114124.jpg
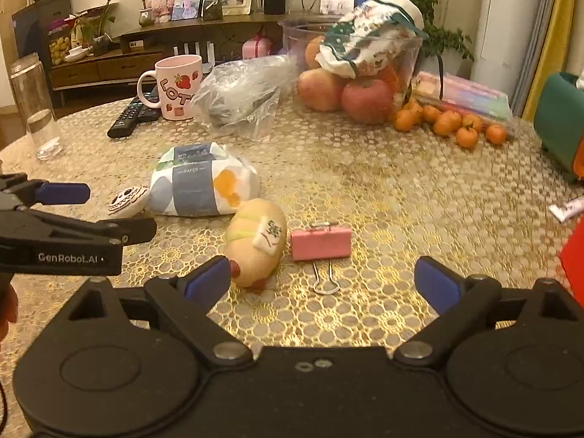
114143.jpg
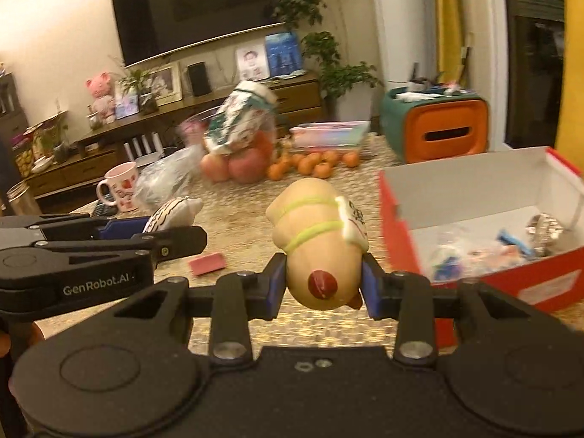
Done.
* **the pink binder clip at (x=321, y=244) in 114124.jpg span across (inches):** 1.2
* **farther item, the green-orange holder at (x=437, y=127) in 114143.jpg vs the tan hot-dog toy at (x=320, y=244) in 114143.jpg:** green-orange holder
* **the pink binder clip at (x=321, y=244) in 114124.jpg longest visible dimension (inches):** 2.0
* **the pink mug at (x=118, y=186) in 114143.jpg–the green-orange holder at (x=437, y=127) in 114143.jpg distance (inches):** 26.8
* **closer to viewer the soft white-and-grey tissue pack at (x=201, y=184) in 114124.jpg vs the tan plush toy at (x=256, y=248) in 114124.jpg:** tan plush toy
